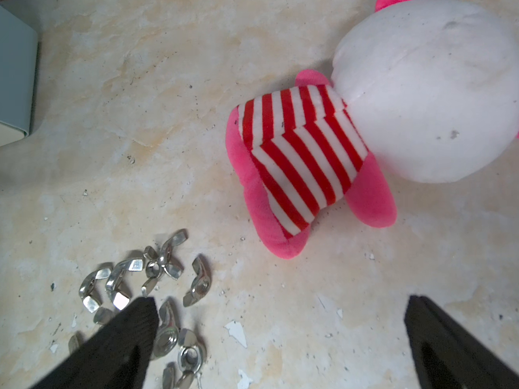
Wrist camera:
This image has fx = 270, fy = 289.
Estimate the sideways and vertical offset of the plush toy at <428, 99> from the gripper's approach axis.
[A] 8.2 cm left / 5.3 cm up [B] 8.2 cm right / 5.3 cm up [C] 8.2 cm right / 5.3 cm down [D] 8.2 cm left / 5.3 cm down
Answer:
B
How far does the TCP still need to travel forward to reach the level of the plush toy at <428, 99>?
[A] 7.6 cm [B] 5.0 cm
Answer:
A
